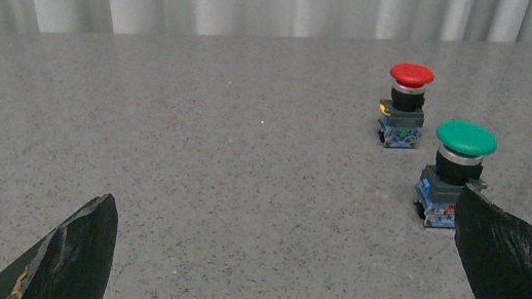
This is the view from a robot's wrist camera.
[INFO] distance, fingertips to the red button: 30.0 cm
